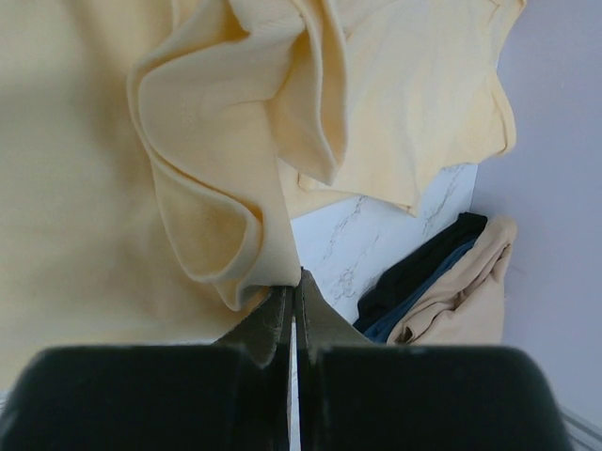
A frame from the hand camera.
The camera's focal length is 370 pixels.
What is the distance between the camera and the surface at <57, 25>? Use cm. Round it. Say it as you would aloud.
Answer: Thirteen centimetres.
Could you estimate how far the surface at <220, 241> is from the camera? Use cm. Round it. Say it as you would aloud.
Answer: Fourteen centimetres.
Find the distance between the surface at <155, 245> and the camera. Use cm. Round it. Say it as you would aloud.
Answer: Eighteen centimetres.
Does the surface at <459, 143> fall at a range of less than 15 centimetres from the camera? Yes or no?
Answer: No.
How far into the scene is the surface at <237, 178>, counting from the camera? Use cm. Round it. Say it as you would aloud.
Answer: Fourteen centimetres.
